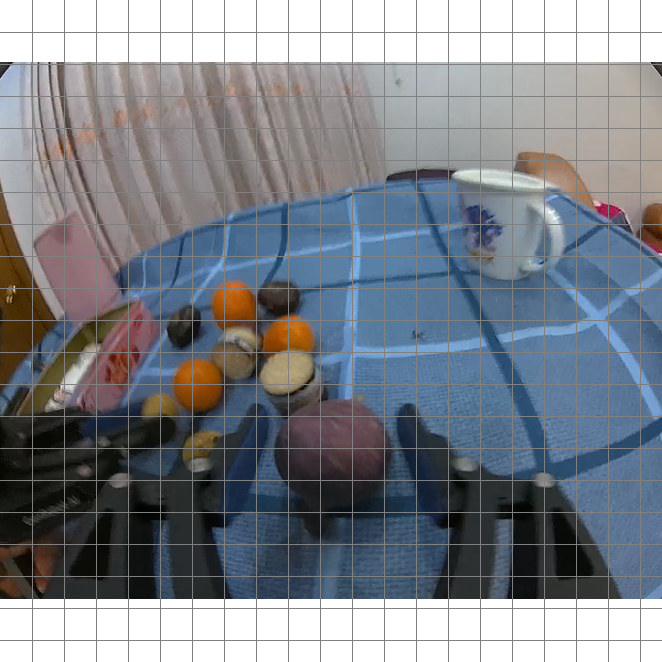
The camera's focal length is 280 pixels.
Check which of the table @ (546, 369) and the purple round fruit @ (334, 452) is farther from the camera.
the table

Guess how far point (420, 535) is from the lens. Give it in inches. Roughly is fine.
4 inches

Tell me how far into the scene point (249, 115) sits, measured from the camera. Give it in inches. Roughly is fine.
46 inches

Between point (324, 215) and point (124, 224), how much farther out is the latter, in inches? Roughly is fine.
19 inches

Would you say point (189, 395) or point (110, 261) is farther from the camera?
point (110, 261)

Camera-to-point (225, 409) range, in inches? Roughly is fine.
7 inches

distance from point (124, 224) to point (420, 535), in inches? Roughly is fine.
51 inches

